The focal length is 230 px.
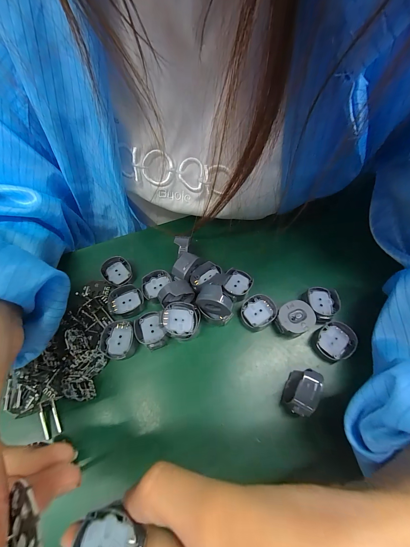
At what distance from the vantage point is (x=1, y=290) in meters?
0.118

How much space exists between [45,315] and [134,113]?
0.512 ft

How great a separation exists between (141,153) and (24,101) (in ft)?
0.312

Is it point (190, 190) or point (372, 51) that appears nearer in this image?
point (372, 51)

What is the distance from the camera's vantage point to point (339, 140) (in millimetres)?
129

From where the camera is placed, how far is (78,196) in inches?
8.99

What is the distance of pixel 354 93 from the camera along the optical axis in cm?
10.3

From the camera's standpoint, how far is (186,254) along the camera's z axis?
7.53 inches

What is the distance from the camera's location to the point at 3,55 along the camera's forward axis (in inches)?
6.09

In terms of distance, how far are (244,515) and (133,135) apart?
22.3 centimetres

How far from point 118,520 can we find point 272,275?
19.3 cm

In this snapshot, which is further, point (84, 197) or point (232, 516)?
point (84, 197)

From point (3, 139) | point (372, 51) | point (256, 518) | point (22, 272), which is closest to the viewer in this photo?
point (256, 518)

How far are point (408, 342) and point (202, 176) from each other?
178 mm

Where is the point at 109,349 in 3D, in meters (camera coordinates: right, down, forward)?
(-0.074, 0.058, 0.173)

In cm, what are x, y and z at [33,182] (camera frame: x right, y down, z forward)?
(-15.9, -8.5, 20.9)

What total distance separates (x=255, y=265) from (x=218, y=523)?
7.47 inches

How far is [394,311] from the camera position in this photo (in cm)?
14.4

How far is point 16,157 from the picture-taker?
197mm

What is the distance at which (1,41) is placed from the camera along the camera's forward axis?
0.489ft

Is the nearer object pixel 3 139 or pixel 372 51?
pixel 372 51

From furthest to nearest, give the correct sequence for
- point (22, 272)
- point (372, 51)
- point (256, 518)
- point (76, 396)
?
point (76, 396) > point (22, 272) > point (372, 51) > point (256, 518)

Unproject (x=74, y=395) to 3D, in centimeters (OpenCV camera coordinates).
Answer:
(-9.3, 8.6, 15.9)
